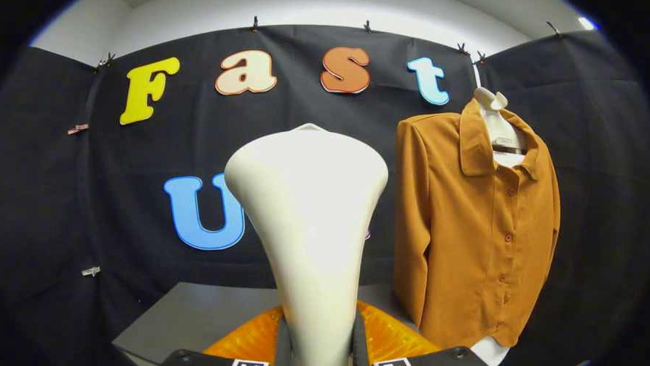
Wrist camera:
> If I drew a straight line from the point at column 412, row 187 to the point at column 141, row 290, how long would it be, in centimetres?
110.6 centimetres
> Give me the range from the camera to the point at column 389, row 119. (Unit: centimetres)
92.2 centimetres
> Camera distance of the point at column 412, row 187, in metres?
0.344 metres
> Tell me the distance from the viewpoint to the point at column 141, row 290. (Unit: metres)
0.689 metres
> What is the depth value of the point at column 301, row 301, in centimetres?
9.7 centimetres
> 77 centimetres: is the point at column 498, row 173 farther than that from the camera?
No
